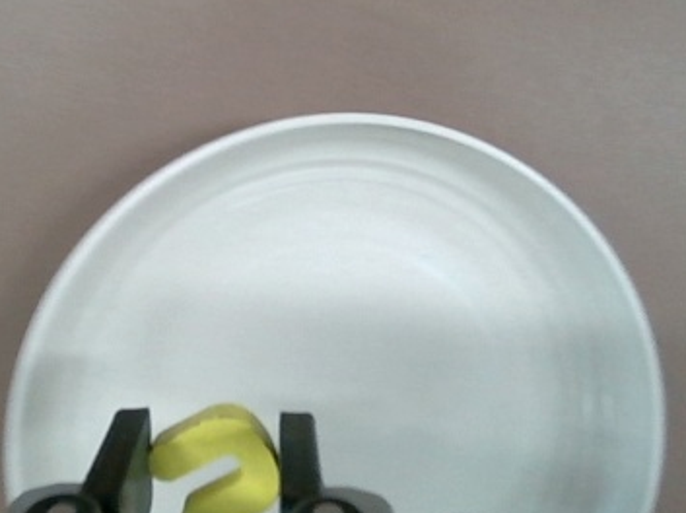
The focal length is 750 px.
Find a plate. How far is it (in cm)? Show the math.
Location: (376, 274)
Endpoints: (54, 279), (662, 388)
Apparent size = √((662 − 54)² + (388 − 279)²) = 618 px
Physical size ≈ 18.7 cm
Depth = focal length × physical size / apparent size = 750 × 18.7 / 618 = 22.7 cm
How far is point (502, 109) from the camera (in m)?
0.250
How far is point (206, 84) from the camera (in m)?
0.240
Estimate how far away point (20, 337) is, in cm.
23.7
